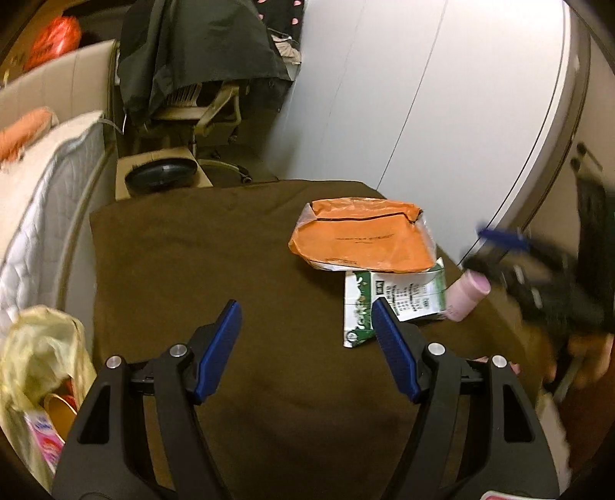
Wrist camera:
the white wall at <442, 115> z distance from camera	0.49 m
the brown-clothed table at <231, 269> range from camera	0.23 m
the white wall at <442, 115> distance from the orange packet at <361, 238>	0.53 m
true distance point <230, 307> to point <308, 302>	0.14 m
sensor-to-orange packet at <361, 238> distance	0.23 m
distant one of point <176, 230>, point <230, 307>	Point <176, 230>
